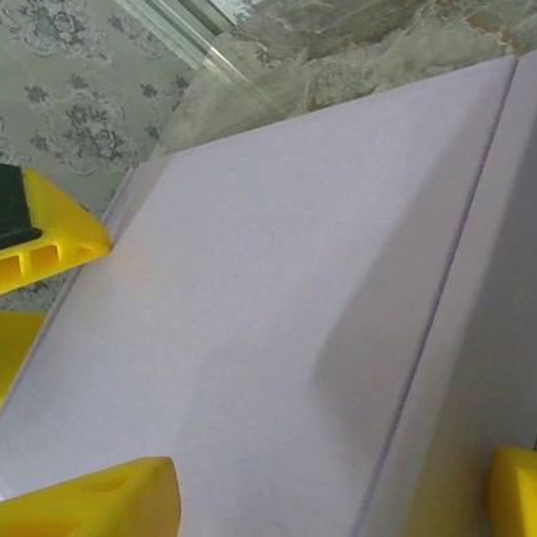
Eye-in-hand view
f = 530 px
[request] Do you know how far the fingertips are from the white box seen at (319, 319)?
[reply] approx. 3.2 centimeters
